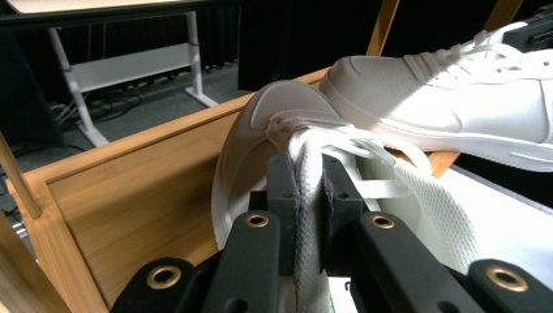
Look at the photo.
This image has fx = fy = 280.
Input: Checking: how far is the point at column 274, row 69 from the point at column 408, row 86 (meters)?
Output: Approx. 1.658 m
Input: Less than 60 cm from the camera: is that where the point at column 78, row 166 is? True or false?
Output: True
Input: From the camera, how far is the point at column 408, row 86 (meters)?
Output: Approx. 0.271 m
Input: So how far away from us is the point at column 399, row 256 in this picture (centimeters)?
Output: Approx. 6.1 cm
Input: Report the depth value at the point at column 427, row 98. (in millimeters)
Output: Approx. 268 mm
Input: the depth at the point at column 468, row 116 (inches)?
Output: Approx. 10.5 in
